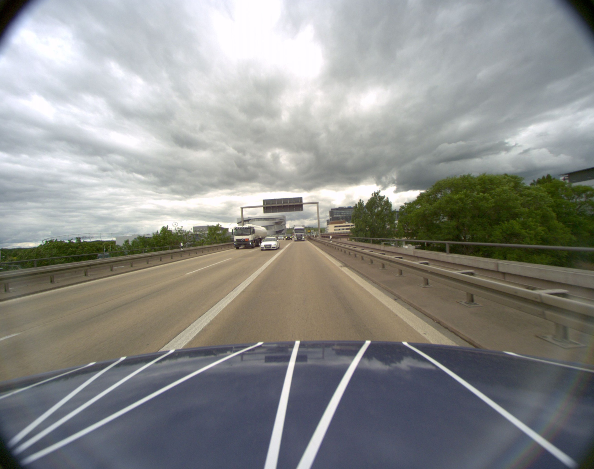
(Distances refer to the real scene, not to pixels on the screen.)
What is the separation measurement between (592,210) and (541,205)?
16461mm

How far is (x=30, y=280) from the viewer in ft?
25.0

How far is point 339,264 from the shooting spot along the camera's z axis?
10.7 metres

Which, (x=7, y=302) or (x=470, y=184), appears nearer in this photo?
(x=7, y=302)

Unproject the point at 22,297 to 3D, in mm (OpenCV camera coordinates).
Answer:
(-9325, 2056, 7065)

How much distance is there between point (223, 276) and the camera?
9.34 metres

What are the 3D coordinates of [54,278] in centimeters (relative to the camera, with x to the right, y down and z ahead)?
(-972, 164, 831)

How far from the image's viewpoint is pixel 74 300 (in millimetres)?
6501

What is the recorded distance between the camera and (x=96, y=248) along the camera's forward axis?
1579 inches

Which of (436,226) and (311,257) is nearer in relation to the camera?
(311,257)

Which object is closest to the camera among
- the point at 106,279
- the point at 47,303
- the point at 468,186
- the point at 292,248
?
the point at 47,303

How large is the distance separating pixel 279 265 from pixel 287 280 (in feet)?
13.8

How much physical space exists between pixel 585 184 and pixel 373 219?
44.4 metres

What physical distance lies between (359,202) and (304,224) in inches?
691

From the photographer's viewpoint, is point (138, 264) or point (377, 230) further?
point (377, 230)

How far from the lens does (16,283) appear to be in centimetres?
722

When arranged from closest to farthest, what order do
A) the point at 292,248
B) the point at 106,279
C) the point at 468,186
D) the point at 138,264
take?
the point at 106,279 → the point at 138,264 → the point at 292,248 → the point at 468,186

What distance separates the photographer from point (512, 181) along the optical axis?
3844cm

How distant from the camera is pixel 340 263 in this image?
11.1 m

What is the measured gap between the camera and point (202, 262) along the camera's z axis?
581 inches

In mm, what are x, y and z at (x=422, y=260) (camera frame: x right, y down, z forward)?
(3936, 733, 6608)

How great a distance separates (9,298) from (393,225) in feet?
127

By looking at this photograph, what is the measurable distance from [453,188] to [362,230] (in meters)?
20.0
